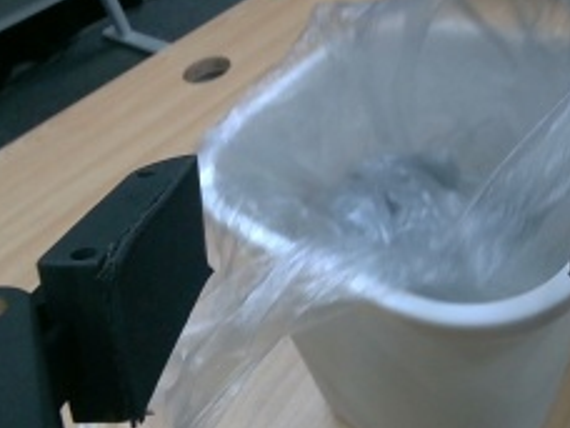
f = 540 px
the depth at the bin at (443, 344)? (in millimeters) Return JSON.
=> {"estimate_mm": 135}
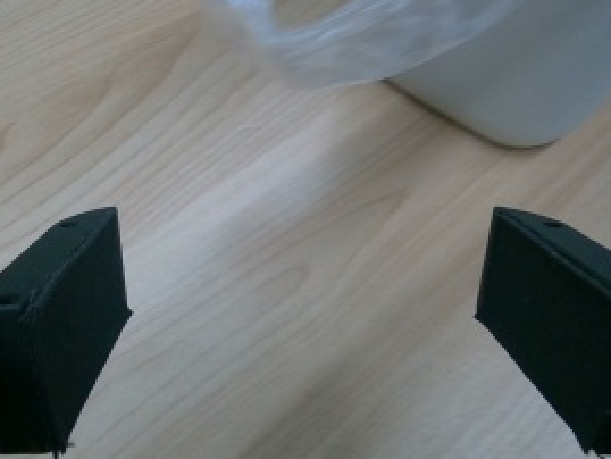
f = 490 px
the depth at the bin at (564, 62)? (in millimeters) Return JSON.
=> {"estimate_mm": 161}
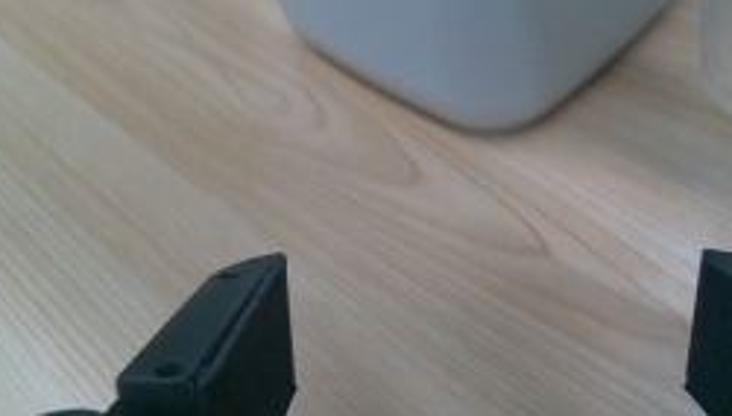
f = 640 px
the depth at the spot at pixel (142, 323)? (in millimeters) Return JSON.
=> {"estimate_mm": 156}
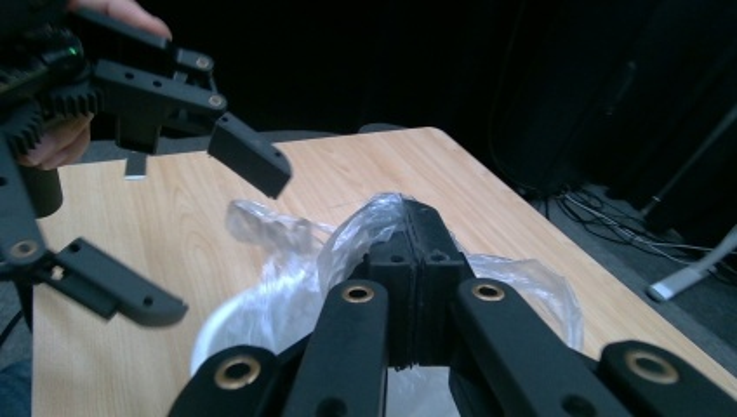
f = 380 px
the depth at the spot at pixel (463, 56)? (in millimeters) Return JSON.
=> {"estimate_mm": 1424}
